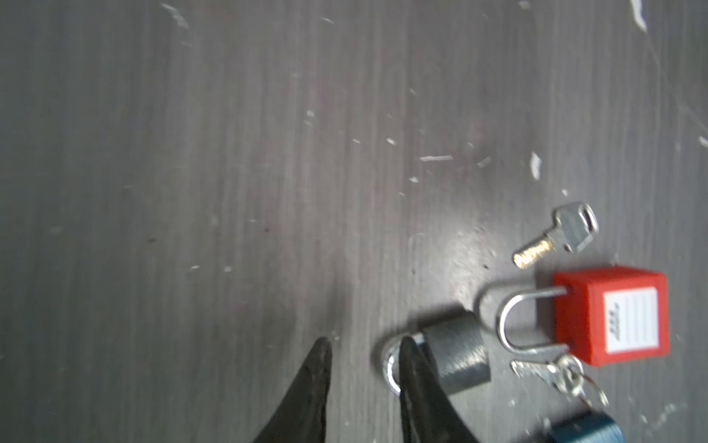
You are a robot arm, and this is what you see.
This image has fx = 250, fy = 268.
### Is the distance from the camera to the point at column 644, row 64 greater than the distance to the point at column 157, row 237? (yes/no)
yes

### Depth of the point at column 653, row 278 from the viewer (mm)?
121

### Can you tell if the point at column 136, row 172 is closer to the camera than the point at column 512, row 210? (yes/no)
yes

### What's the as-the-crow-flies distance from the point at column 644, row 64 to the point at column 136, row 172 (mm)?
276

### Say the depth of the point at column 472, row 168. In mm, please.
131

### Not the pixel distance, the real one: how far is the point at column 157, row 237 from the point at column 76, row 92 (mm)?
67

### Guess how far the point at column 76, row 92 is from the lens. In mm, please.
107

